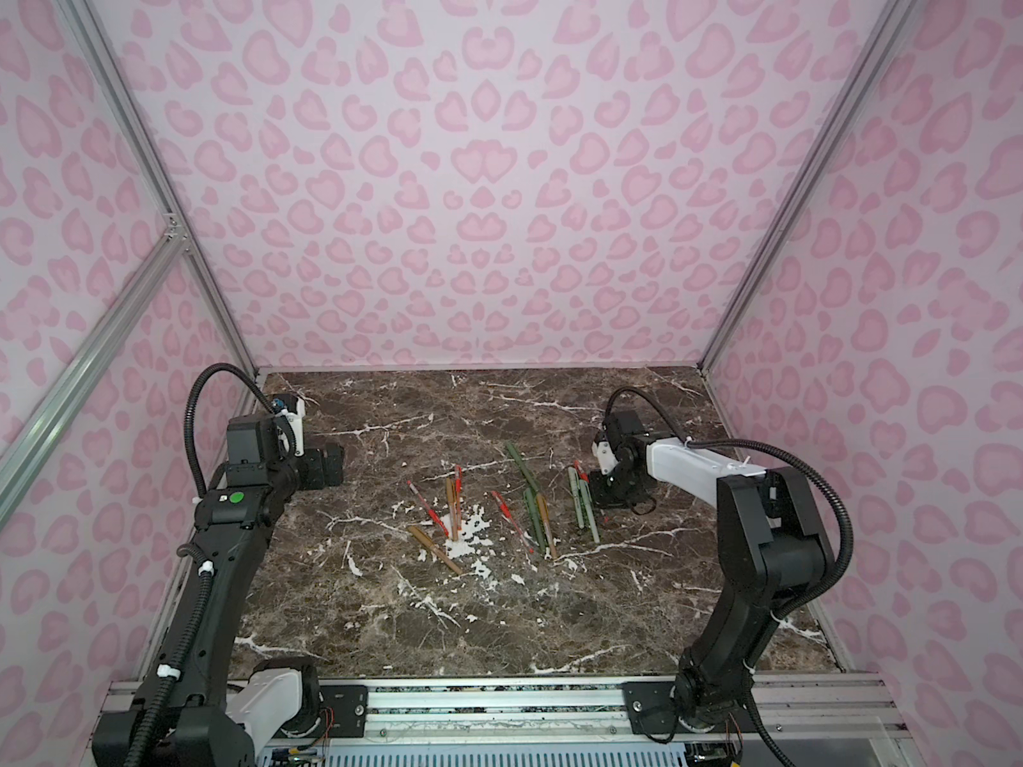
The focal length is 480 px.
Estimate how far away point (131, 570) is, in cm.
83.3
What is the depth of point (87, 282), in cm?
74.3
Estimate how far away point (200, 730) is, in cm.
37.5
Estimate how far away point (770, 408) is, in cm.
104.3
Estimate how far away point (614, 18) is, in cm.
73.8
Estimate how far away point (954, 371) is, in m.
0.67
